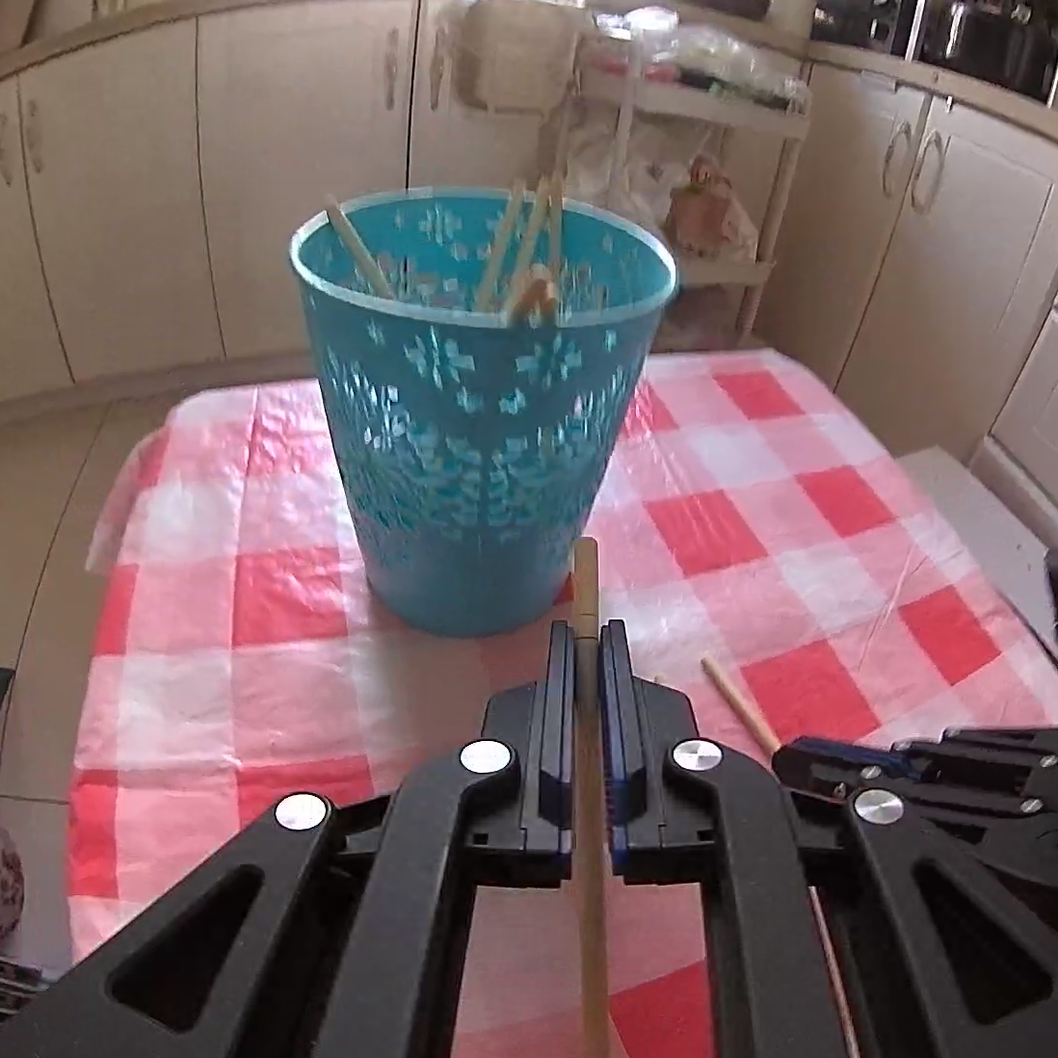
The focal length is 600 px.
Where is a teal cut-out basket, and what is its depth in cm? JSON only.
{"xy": [471, 430], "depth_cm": 16.7}
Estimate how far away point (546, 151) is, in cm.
92.9
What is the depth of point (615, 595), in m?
0.285
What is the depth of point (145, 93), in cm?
61.2
